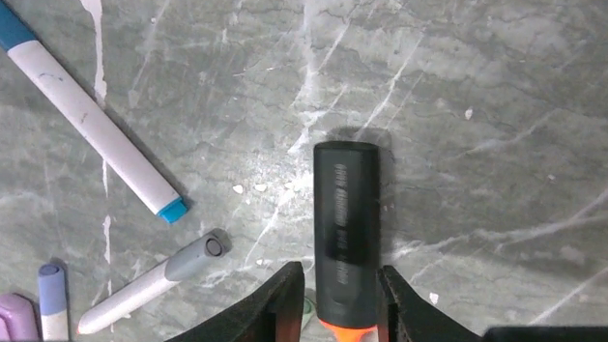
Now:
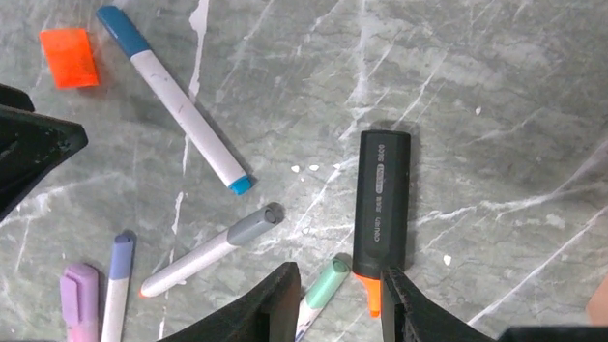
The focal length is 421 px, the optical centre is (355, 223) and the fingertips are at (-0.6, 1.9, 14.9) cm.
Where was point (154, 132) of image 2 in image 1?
[63, 144]
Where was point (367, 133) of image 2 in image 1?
[322, 148]
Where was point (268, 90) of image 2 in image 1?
[192, 90]
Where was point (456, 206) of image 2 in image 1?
[443, 235]
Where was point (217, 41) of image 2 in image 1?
[118, 25]
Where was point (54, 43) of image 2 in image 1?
out of view
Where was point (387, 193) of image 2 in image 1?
[351, 226]
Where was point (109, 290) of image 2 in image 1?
[44, 326]
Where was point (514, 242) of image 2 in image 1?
[518, 278]
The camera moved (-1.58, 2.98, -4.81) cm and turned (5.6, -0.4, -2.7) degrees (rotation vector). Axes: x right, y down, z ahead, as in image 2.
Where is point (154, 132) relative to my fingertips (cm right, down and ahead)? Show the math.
Same point in image 1: (63, 144)
Lens distortion: small
Corrected for the turn = (63, 144) rotated by (-5.6, 0.4, 2.7) degrees = (75, 173)
Shift in x = 75 − 154 = -79 px
Pixels from centre = 75 − 355 = -280 px
Depth = (focal length × move right − pixels from centre × move ahead) / shift = (421 × (-1.58) − (-280) × (-4.81)) / (-79) = (-665.18 − 1346.8) / (-79) = -2011.98 / (-79) = 25.5 cm
Right of the camera = (x − centre x) × depth / focal length = (154 − 355) × 25.5 / 421 = -12.2 cm
Down from the camera = (y − centre y) × depth / focal length = (132 − 223) × 25.5 / 421 = -5.5 cm
Offset = (right, down, depth) − fingertips = (-12.2, -5.5, 25.5) − (-0.6, 1.9, 14.9) = (-11.6, -7.4, 10.6) cm
Is that point where the fingertips would close? no
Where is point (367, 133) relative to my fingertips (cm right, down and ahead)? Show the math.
Same point in image 1: (322, 148)
Lens distortion: small
Corrected for the turn = (322, 148) rotated by (-5.6, 0.4, 2.7) degrees = (328, 188)
Shift in y = 188 − 133 = 55 px
Pixels from centre = 188 − 223 = -35 px
Depth = (focal length × move down − pixels from centre × move ahead) / shift = (421 × 2.98 − (-35) × (-4.81)) / 55 = (1254.58 − 168.35) / 55 = 1086.23 / 55 = 19.7 cm
Right of the camera = (x − centre x) × depth / focal length = (367 − 355) × 19.7 / 421 = 0.6 cm
Down from the camera = (y − centre y) × depth / focal length = (133 − 223) × 19.7 / 421 = -4.2 cm
Offset = (right, down, depth) − fingertips = (0.6, -4.2, 19.7) − (-0.6, 1.9, 14.9) = (1.2, -6.1, 4.8) cm
Is that point where the fingertips would close? no
